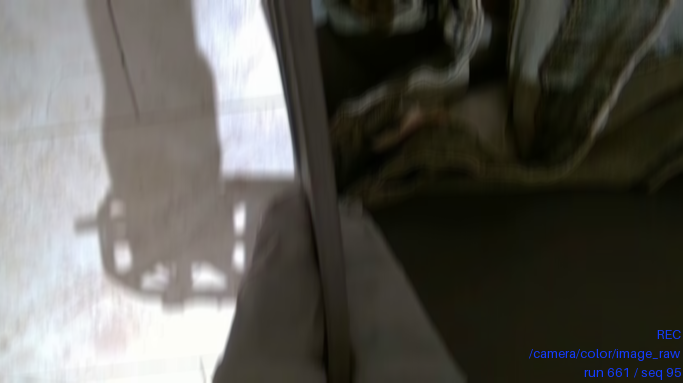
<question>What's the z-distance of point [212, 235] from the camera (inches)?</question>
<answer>Seen from the camera, point [212, 235] lies at a depth of 24in.</answer>
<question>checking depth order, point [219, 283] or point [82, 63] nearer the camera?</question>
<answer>Looking at point [219, 283] and point [82, 63], the camera sits closer to point [82, 63].</answer>
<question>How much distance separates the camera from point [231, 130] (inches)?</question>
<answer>The camera is separated from point [231, 130] by 22in.</answer>
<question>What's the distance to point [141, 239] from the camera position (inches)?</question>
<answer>Measured from the camera, point [141, 239] is 23in away.</answer>
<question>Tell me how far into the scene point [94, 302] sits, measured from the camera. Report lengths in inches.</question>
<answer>The range from the camera to point [94, 302] is 24in.</answer>
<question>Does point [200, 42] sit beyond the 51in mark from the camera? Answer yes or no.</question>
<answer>no</answer>
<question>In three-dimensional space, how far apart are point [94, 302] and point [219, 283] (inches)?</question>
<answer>Going straight from point [94, 302] to point [219, 283] covers 6in.</answer>
